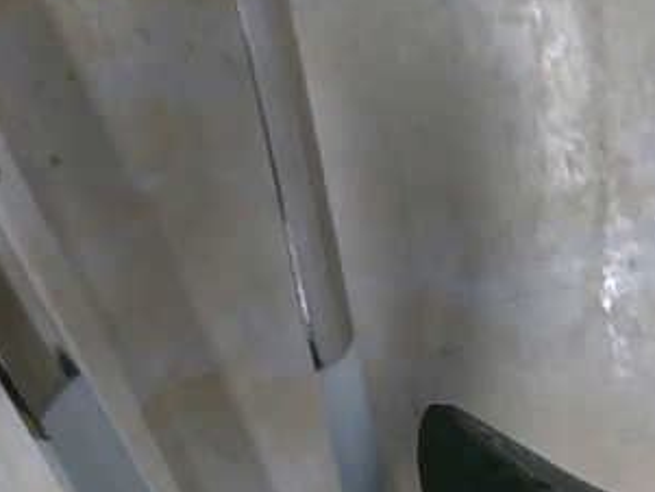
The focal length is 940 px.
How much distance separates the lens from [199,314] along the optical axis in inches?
5.91

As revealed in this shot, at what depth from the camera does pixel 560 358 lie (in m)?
0.154

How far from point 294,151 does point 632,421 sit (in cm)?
6.9

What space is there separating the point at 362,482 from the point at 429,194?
5.0 centimetres

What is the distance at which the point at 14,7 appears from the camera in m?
0.136

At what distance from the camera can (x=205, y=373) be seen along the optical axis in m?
0.153

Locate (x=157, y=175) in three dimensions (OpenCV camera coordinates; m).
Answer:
(-0.026, -0.011, 0.144)

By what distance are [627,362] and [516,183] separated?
0.034 meters

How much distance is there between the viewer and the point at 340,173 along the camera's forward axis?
0.145m

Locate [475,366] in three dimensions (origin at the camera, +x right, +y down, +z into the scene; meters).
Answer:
(0.023, 0.019, 0.154)

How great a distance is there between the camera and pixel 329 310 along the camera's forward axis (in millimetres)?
151

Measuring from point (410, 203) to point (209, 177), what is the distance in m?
0.031

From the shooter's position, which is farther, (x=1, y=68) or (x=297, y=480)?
(x=297, y=480)

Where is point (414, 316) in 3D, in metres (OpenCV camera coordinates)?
(0.013, 0.011, 0.151)

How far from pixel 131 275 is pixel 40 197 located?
0.019 metres

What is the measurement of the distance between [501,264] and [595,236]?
14 millimetres

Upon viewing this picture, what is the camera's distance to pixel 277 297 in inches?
5.90

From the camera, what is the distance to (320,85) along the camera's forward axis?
14.1 cm

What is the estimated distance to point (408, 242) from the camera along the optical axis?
0.148m
